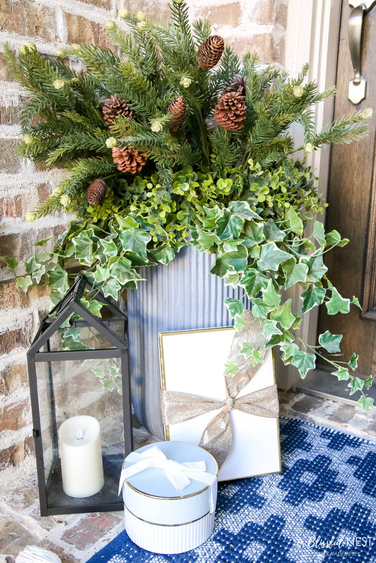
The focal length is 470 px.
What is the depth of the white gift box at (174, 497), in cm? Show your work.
Edges: (168, 441), (168, 554)
Real size ≈ 18.4 cm
Size in pixels = 554 - 441 = 113 px
Distance = focal length × real size / size in pixels = 470 × 18.4 / 113 = 76.5 cm
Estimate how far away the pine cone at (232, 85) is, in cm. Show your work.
Edges: (222, 89), (245, 89)
Real size ≈ 4.1 cm
Size in pixels = 245 - 222 = 23 px
Distance = focal length × real size / size in pixels = 470 × 4.1 / 23 = 83.8 cm
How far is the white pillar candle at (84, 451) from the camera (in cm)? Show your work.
Edges: (77, 415), (84, 498)
Real size ≈ 14.8 cm
Size in pixels = √((84 - 77)² + (498 - 415)²) = 83 px
Distance = focal length × real size / size in pixels = 470 × 14.8 / 83 = 83.8 cm
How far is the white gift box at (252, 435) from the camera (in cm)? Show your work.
Edges: (219, 328), (219, 481)
Real size ≈ 29.7 cm
Size in pixels = 481 - 328 = 153 px
Distance = focal length × real size / size in pixels = 470 × 29.7 / 153 = 91.2 cm
